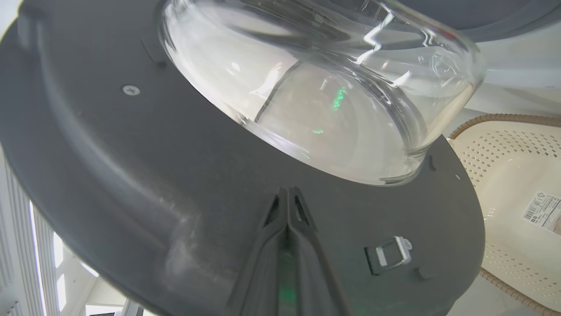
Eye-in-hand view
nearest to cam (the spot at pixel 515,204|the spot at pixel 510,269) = The spot at pixel 510,269
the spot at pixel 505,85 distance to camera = 26.3 centimeters
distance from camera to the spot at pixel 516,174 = 35.8 centimeters
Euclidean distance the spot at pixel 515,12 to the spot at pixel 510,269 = 35.8 centimeters
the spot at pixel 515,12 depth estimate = 19.3 centimeters
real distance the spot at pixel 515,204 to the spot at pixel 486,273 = 17.1 centimeters
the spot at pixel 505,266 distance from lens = 31.6 centimeters
